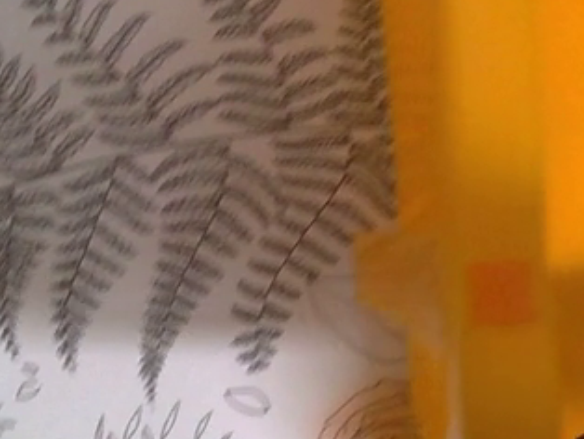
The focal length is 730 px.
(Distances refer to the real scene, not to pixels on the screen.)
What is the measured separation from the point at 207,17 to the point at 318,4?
2.4cm

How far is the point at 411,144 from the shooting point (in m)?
0.153

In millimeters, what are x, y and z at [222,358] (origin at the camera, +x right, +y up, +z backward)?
(-15, -29, -152)

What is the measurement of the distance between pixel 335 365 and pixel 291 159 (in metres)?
0.044

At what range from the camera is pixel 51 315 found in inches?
5.89

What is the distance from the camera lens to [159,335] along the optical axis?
15.1cm

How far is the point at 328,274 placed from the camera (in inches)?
6.08

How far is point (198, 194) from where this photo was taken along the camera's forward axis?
0.502ft

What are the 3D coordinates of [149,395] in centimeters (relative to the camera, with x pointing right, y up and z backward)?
(-3.0, -3.7, -15.1)

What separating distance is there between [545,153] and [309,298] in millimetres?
57

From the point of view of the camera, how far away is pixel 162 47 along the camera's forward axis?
6.04 inches

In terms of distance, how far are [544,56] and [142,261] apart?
0.309 feet

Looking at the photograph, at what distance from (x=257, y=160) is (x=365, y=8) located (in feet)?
0.131

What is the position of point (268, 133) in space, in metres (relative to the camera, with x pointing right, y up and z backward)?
(-0.005, 0.018, -0.155)

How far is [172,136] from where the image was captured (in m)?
0.153

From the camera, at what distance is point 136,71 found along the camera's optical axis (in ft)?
0.502

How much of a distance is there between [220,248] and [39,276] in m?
0.039

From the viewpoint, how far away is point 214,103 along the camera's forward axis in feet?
0.505
